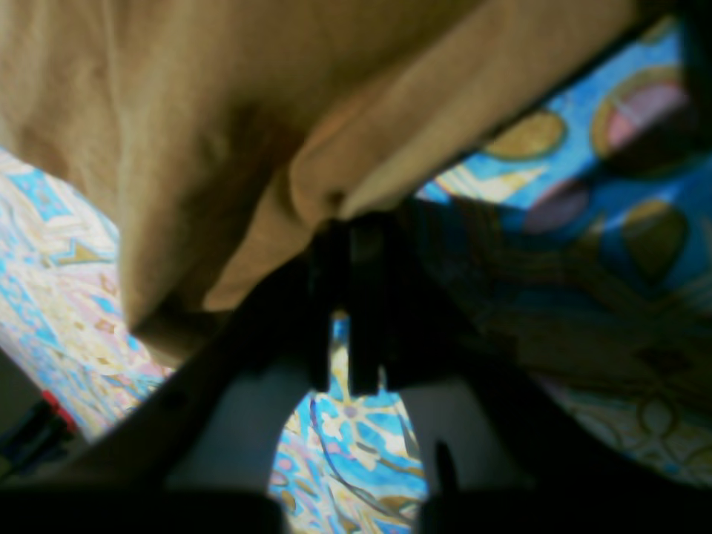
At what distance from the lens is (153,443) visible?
0.179 feet

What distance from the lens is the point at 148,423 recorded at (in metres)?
0.058

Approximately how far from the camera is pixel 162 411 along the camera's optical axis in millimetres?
60

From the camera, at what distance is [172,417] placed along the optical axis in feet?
0.191

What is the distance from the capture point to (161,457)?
52 millimetres

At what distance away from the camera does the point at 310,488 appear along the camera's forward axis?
0.671 ft

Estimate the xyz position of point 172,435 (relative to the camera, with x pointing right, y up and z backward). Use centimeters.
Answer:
(-2.5, -2.3, -5.6)

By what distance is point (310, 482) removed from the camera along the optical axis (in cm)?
20.0

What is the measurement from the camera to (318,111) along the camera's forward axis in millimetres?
93

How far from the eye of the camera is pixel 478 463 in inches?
2.43
